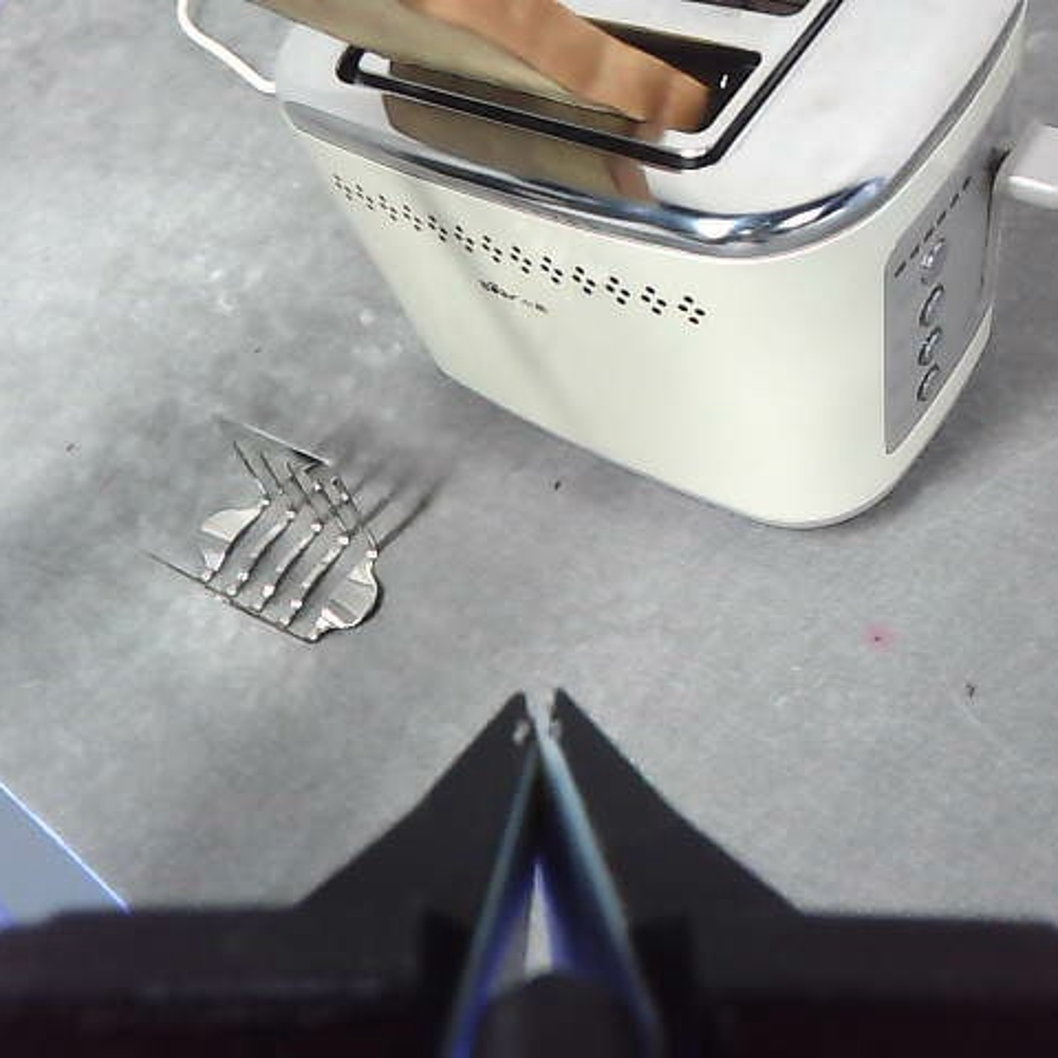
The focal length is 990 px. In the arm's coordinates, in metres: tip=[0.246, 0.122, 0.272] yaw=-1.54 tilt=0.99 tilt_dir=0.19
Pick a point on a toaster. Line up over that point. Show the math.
Toaster: pixel (739, 307)
Spot straight below the gripper: (719, 1044)
Gap right in the picture: about 0.036 m
Gap up in the picture: about 0.176 m
Picture right, in the arm's axes = (cos(yaw), sin(yaw)) = (cos(-1.54), sin(-1.54)) = (0.031, -1.000)
Picture up, in the arm's axes = (-sin(yaw), cos(yaw)) = (1.000, 0.031)
Move = gap right * picture right + gap up * picture up = 0.036 * (0.031, -1.000) + 0.176 * (1.000, 0.031) = (0.177, -0.031) m
Target = tip + move = (0.246, 0.122) + (0.177, -0.031) = (0.423, 0.091) m
Distance to move = sqrt(0.177^2 + (-0.031)^2) = 0.180 m
Lined up before moving (within 0.02 m)? 0.180 >= 0.02, so no
